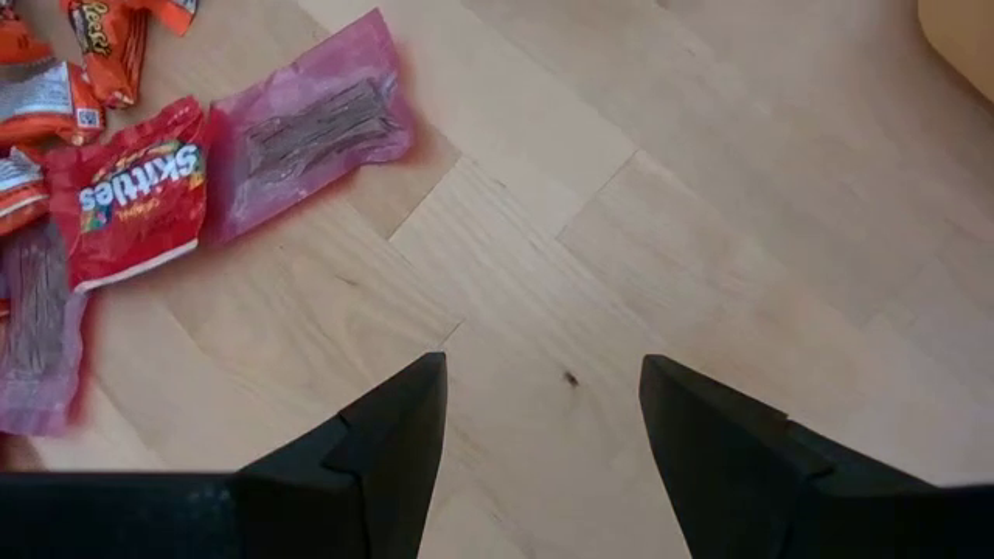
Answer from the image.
Question: Would the hand remain short of the red packet located at (x=129, y=184) following a 0.26 m forward move along its axis?
a. No b. Yes
Answer: a.

Question: Would moving the gripper 0.083 m in its pointing direction leave it still before the pinkish-mauve packet located at (x=319, y=121)?
a. No b. Yes
Answer: b.

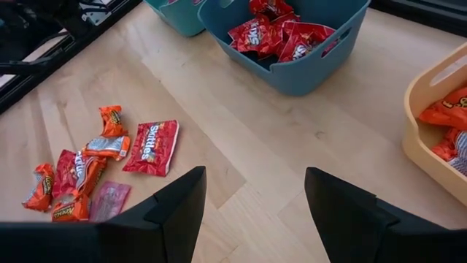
Question: Would the hand remain short of the pinkish-mauve packet located at (x=107, y=204) following a 0.3 m forward move along its axis?
a. No b. Yes
Answer: a.

Question: Would moving the gripper 0.13 m in its pointing direction leave it still before the orange candy located at (x=38, y=201)?
a. No b. Yes
Answer: b.

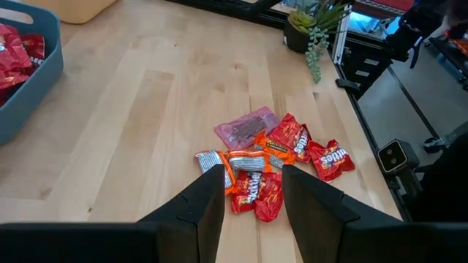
Question: Would the hand remain short of the pinkish-mauve packet located at (x=238, y=131) following a 0.2 m forward move along its axis?
a. Yes b. No
Answer: a.

Question: Would moving the gripper 0.6 m in its pointing direction leave it still before the red candy packet located at (x=332, y=160)?
a. No b. Yes
Answer: a.

